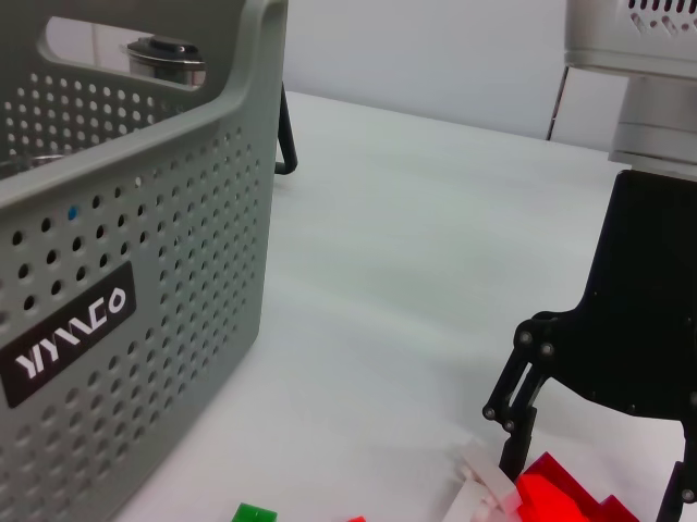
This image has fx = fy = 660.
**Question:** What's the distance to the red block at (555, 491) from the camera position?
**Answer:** 28.6 cm.

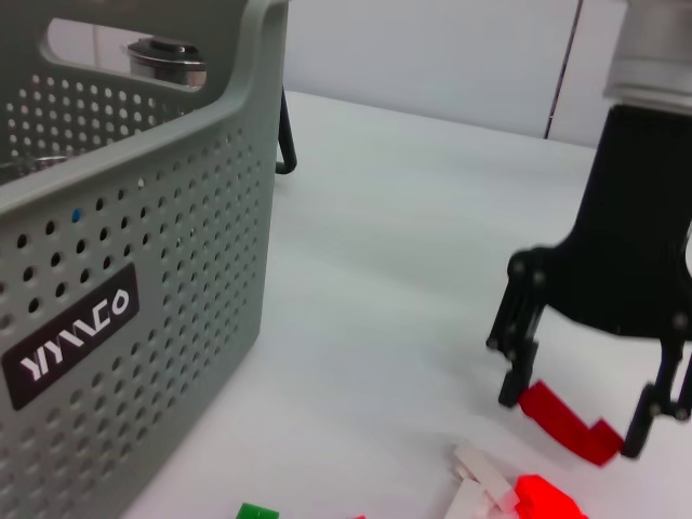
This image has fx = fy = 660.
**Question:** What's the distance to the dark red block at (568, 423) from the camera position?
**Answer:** 31.9 cm.

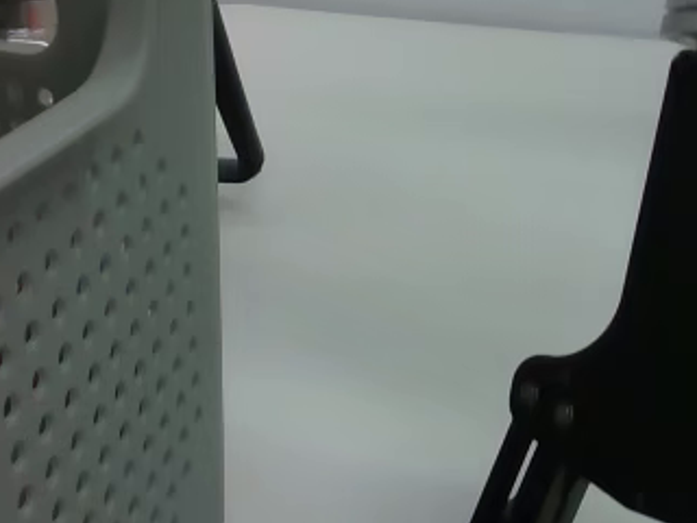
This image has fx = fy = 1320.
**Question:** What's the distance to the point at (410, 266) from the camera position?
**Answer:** 54.1 cm.

